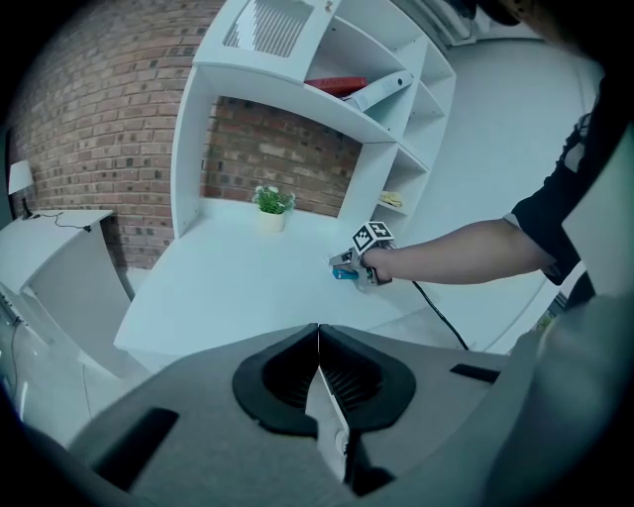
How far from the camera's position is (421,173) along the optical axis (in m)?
0.637

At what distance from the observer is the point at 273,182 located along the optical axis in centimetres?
69.2

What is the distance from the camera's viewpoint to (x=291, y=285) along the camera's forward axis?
385mm

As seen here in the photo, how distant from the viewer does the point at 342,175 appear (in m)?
0.791

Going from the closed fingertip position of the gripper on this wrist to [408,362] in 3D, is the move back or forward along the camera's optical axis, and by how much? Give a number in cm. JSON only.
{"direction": "back", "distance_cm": 6.1}

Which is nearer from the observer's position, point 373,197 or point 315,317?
point 315,317

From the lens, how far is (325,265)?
0.517 metres

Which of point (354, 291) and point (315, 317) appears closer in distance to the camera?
point (315, 317)

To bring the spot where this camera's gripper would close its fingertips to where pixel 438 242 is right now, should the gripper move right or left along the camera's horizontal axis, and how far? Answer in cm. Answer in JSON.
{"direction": "right", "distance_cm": 23.2}

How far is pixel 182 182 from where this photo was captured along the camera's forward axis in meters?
0.348

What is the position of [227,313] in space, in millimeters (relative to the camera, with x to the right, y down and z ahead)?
(-175, 124, 257)

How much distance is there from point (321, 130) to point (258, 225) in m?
0.560

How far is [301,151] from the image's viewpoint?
653mm

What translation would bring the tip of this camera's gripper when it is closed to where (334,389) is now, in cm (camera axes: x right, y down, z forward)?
(0.4, 3.9, -3.2)

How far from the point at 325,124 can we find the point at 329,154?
0.551 ft

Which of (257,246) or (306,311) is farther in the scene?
(257,246)

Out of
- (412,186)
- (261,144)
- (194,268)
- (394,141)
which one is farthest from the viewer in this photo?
(412,186)

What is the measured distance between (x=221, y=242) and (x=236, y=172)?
0.372 meters

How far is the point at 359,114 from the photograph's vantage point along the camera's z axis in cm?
37.6

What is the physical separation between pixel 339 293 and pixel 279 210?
417mm

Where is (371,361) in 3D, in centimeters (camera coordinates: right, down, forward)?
(2.4, 4.8, 5.4)

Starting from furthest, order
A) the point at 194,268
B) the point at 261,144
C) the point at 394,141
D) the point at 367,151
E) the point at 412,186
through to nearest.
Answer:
the point at 412,186
the point at 367,151
the point at 261,144
the point at 394,141
the point at 194,268

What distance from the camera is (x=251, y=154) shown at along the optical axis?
23.07 inches

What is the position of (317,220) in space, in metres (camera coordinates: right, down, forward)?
(0.006, -0.163, 0.794)

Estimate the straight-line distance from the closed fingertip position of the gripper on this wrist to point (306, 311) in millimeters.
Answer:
235

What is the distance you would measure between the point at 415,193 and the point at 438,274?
63.1 centimetres

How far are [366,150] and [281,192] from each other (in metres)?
0.475
